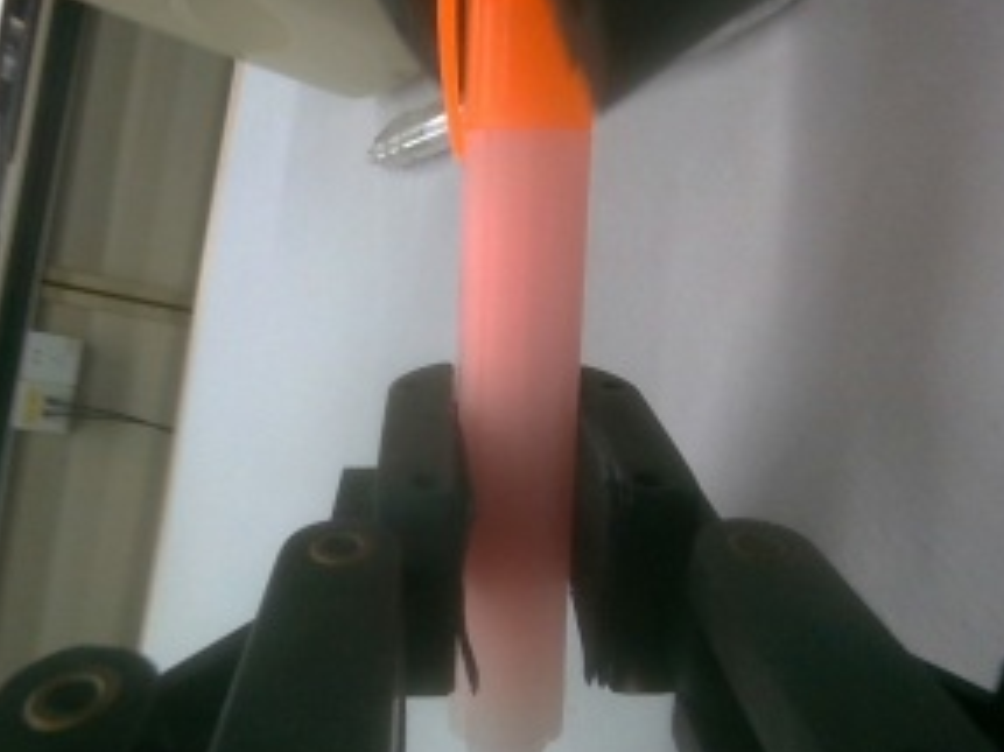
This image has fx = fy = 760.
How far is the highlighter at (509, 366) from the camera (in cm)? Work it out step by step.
Actual size ≈ 1.4 cm
Opposite edges: (456, 368), (578, 364)
Size in pixels = √((578 - 456)² + (368 - 364)²) = 122 px
Distance = focal length × actual size / size in pixels = 760 × 1.4 / 122 = 8.7 cm
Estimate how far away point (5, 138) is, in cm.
156.2
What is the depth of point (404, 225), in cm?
23.8
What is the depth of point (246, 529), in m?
0.318
